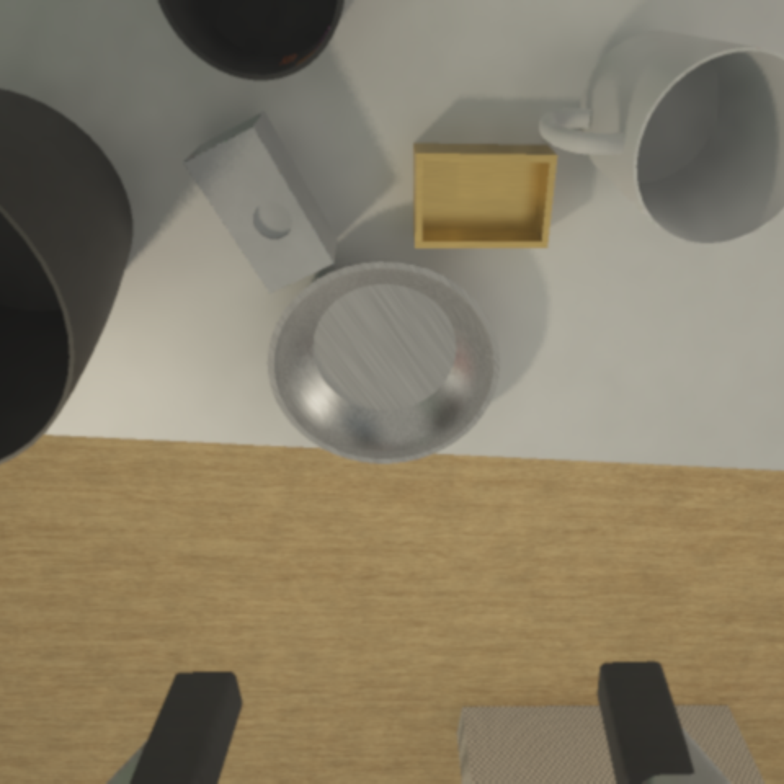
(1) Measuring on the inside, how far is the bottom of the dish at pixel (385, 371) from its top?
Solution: 0.028 metres
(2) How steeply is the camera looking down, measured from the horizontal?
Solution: 59°
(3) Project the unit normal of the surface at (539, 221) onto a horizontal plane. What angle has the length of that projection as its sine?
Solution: 81°
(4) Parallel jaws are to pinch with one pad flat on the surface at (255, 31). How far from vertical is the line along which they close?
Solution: 0°
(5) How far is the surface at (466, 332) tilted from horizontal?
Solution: 44°
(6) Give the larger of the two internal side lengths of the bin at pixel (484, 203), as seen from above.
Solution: 0.072 metres
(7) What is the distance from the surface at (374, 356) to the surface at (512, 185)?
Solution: 0.145 metres
